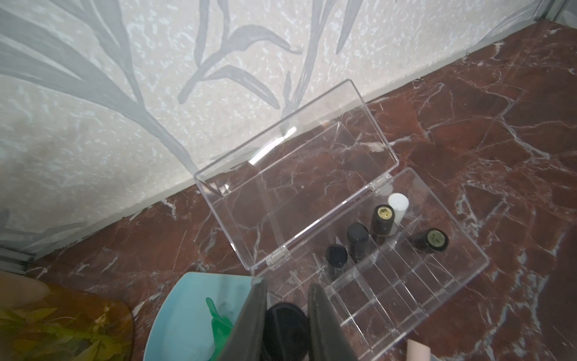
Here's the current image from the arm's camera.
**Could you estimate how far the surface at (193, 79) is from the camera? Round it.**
31 cm.

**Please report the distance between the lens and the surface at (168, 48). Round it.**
28 cm.

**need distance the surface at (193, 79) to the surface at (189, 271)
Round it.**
27 cm.

